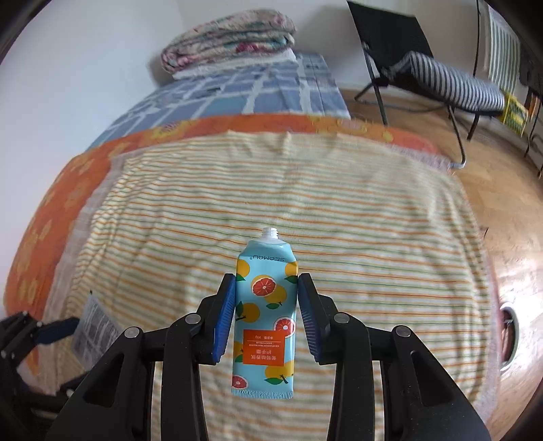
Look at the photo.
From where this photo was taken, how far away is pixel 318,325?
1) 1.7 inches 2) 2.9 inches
2

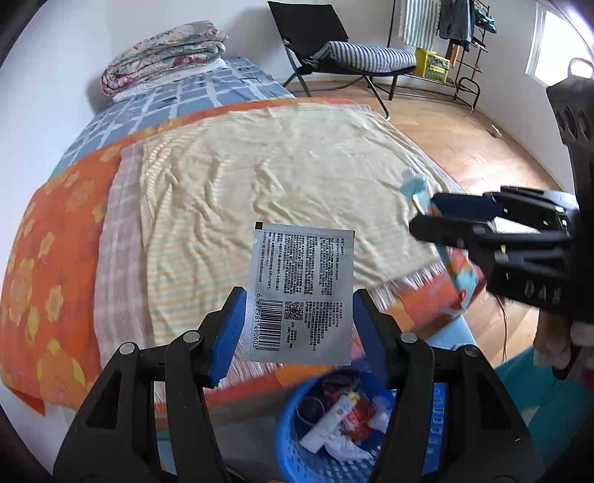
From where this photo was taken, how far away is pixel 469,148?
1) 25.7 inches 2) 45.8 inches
2

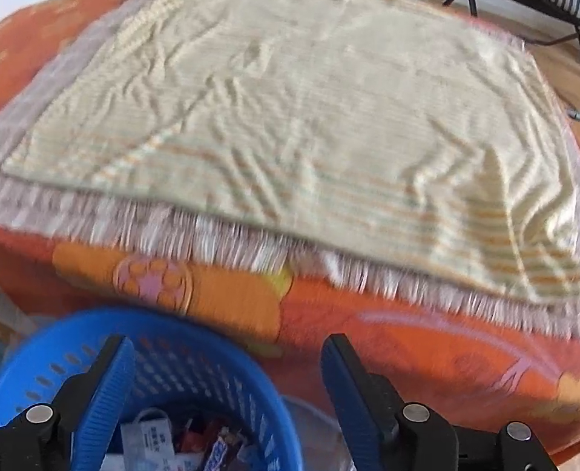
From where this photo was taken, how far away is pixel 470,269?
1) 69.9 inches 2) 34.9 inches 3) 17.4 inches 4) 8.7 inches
4

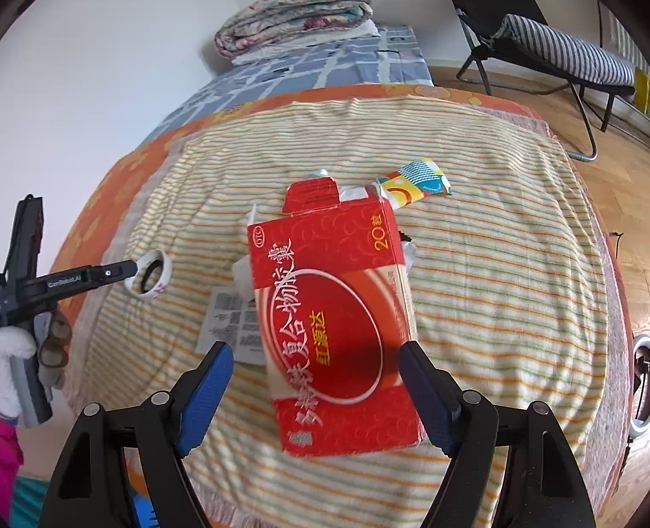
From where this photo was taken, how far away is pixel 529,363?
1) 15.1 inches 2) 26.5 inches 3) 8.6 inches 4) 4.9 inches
4

